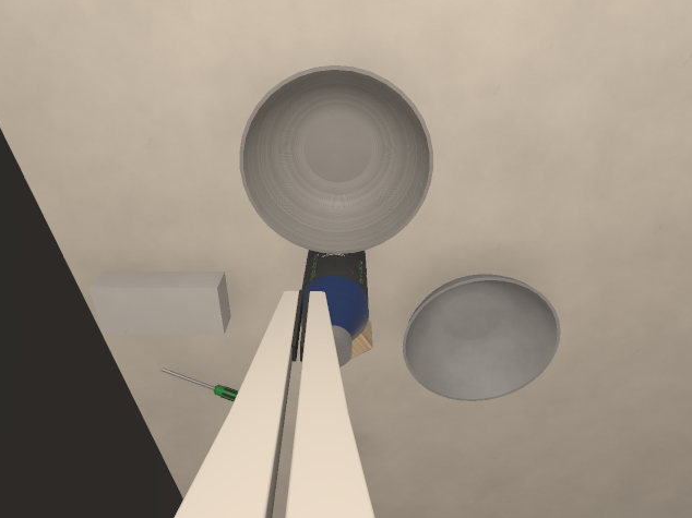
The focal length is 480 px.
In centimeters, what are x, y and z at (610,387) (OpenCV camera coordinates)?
(31.1, 15.1, 56.3)

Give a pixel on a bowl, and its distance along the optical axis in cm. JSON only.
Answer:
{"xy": [336, 159], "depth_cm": 43.0}

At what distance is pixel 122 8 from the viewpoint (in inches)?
14.86

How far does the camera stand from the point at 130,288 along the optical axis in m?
0.466

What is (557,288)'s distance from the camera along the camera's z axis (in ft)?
1.635

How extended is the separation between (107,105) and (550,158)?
0.393 m

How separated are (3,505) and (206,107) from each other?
25.12 inches

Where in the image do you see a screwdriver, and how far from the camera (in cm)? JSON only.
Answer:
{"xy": [216, 389], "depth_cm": 55.7}

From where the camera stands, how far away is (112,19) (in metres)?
0.381

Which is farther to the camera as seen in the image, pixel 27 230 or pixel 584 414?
pixel 27 230

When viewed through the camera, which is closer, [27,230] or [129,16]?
[129,16]

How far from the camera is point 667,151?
1.404 feet

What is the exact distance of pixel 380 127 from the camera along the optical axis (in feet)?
1.356

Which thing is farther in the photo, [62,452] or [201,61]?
[62,452]

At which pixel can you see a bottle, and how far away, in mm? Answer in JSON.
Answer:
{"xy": [341, 294], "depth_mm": 372}

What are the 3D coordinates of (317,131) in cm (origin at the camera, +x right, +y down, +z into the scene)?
(-2.5, -11.2, 41.8)

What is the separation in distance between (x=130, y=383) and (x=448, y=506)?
45.8cm

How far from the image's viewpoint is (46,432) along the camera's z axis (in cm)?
75.6

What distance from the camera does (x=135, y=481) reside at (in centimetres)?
98.2

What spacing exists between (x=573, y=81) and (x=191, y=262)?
389 mm
